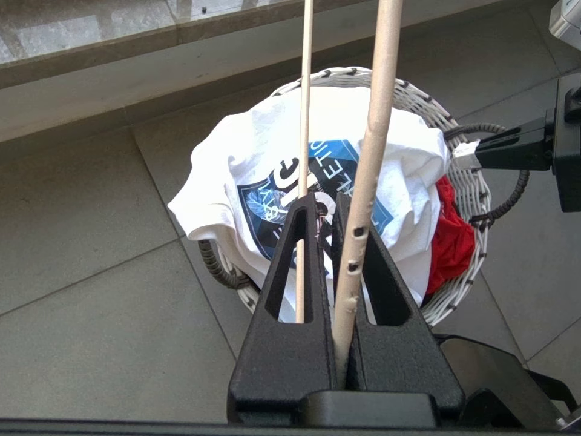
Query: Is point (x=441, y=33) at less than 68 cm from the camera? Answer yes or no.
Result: no
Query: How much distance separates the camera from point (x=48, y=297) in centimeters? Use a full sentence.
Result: The estimated depth of point (x=48, y=297) from the camera is 65.4 cm.
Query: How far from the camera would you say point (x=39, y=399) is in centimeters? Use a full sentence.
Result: In camera coordinates, point (x=39, y=399) has a depth of 62.7 cm.
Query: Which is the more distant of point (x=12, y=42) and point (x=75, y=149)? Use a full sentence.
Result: Given point (x=12, y=42) and point (x=75, y=149), the farther one from the lens is point (x=75, y=149).
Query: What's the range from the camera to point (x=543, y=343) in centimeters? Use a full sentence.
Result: Measured from the camera, point (x=543, y=343) is 96.2 cm away.
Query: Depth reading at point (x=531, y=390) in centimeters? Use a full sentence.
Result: From the lens, point (x=531, y=390) is about 63.6 cm away.
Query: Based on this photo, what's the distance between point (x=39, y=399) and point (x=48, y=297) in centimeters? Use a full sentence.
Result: In the real scene, point (x=39, y=399) and point (x=48, y=297) are separated by 16.2 cm, point to point.
